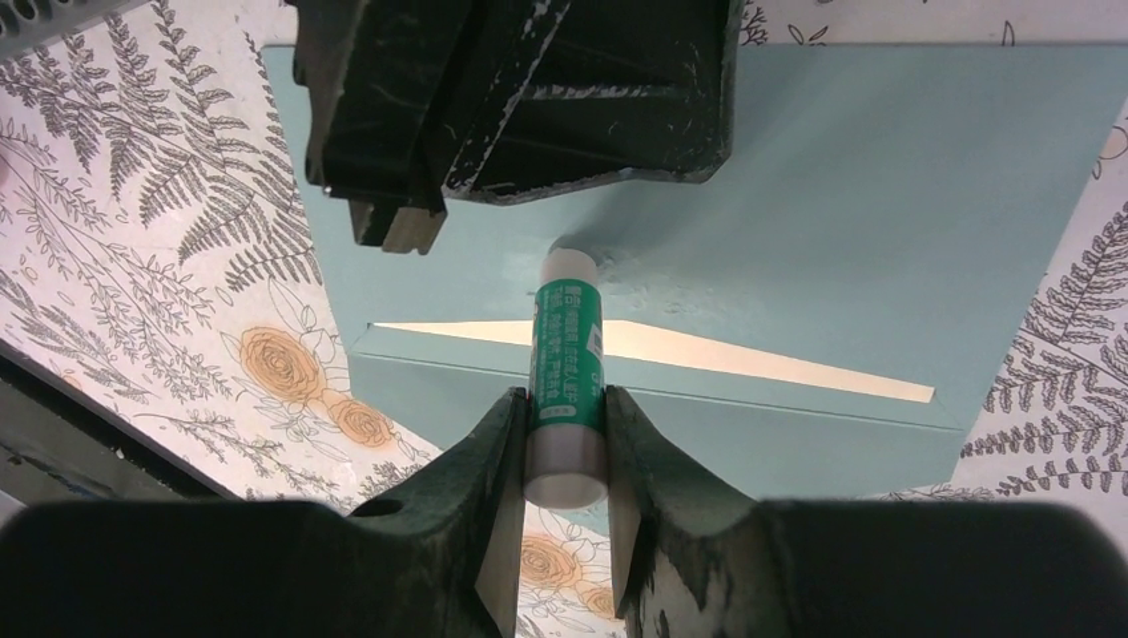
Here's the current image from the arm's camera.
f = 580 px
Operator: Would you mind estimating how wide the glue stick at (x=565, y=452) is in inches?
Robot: 0.7
